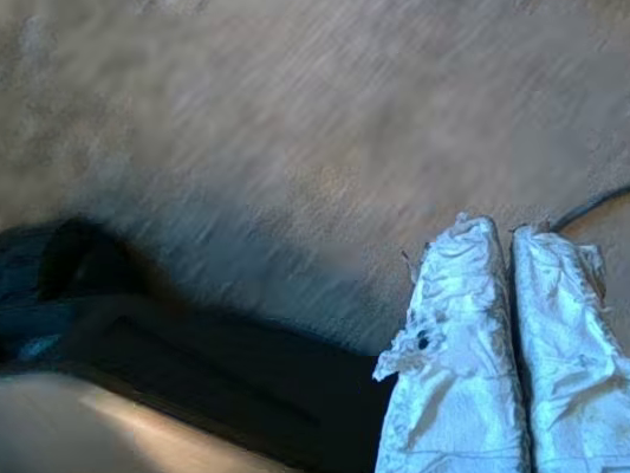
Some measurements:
<question>Guess how far the spot at pixel (53, 211) is from the lens.</question>
<answer>From the viewpoint of this photo, the spot at pixel (53, 211) is 63.8 centimeters away.</answer>
<question>how far apart the spot at pixel (442, 172) and the spot at pixel (428, 14)</question>
<answer>distance from the spot at pixel (442, 172) to the spot at pixel (428, 14) is roughly 11.1 centimeters</answer>
<question>Roughly how far is the spot at pixel (285, 291) from the spot at pixel (53, 211) in the actual scene?</question>
<answer>The spot at pixel (285, 291) and the spot at pixel (53, 211) sit about 19.1 centimeters from each other.</answer>
<question>Roughly how much farther back than the spot at pixel (109, 363) is the spot at pixel (65, 181)?</question>
<answer>The extra depth of the spot at pixel (65, 181) over the spot at pixel (109, 363) is 24.0 centimeters.</answer>
<question>Estimate how far from the lens the spot at pixel (28, 263) is.</question>
<answer>The spot at pixel (28, 263) appears at a camera distance of 53.6 centimeters.</answer>
<question>How far away does the spot at pixel (442, 172) sit from the point where this was shot?</question>
<answer>The spot at pixel (442, 172) is at a depth of 55.6 centimeters.</answer>
<question>How far is the spot at pixel (28, 263) located from the spot at pixel (65, 181)?</question>
<answer>In the real scene, the spot at pixel (28, 263) and the spot at pixel (65, 181) are separated by 10.7 centimeters, point to point.</answer>
